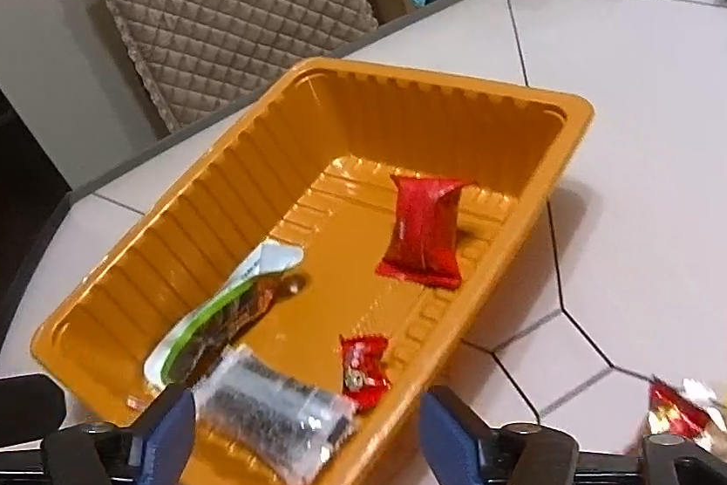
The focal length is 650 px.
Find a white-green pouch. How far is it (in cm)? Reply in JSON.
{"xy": [227, 316], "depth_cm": 37.1}
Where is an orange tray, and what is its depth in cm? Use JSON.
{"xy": [562, 128], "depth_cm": 31.9}
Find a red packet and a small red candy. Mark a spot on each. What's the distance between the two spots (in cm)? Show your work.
Red packet: at (427, 228), depth ~ 35.3 cm
Small red candy: at (366, 359), depth ~ 32.2 cm
Gap across the image ~ 7.5 cm
Depth gap = 35.3 - 32.2 = 3.1 cm
Distance = sqrt(gap across the image**2 + depth gap**2) = sqrt(7.5**2 + 3.1**2) = 8.1 cm
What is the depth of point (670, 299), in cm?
30.2
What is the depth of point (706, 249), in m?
0.313
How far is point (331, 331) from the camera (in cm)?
36.6
